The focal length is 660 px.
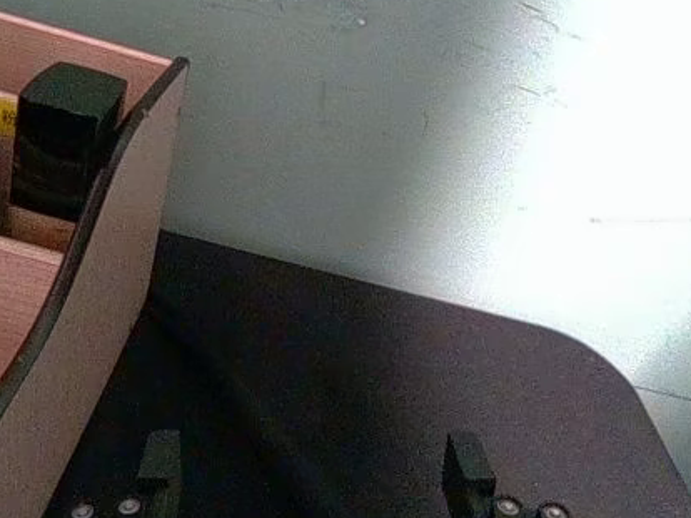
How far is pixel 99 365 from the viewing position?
0.874 feet

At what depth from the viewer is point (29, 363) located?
0.17 metres

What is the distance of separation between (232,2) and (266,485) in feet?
0.81

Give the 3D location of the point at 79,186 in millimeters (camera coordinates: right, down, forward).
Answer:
(-87, -24, 208)

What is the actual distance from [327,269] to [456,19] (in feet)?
0.58

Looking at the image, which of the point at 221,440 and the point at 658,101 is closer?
the point at 221,440

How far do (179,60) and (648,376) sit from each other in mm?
404

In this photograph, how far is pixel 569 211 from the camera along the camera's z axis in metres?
0.42

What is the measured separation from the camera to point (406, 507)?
0.30 metres

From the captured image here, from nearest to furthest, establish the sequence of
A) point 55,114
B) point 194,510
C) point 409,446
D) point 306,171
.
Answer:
1. point 55,114
2. point 194,510
3. point 409,446
4. point 306,171

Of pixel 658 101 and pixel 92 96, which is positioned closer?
pixel 92 96

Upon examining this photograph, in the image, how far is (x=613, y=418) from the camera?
0.40 m

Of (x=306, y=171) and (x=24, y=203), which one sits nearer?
(x=24, y=203)

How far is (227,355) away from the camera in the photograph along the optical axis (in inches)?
13.28

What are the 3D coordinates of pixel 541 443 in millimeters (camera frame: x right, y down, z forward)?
(104, 98, 363)

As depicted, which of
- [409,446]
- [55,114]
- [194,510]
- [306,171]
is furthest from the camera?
[306,171]

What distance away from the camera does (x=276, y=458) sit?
11.43 inches

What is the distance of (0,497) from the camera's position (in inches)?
6.97

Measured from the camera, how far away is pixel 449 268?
1.458 feet

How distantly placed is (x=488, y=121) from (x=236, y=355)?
19.6cm

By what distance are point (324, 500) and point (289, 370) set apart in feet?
0.26

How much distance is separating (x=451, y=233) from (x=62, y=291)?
28.8 cm

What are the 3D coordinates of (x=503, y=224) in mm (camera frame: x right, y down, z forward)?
(99, -22, 426)
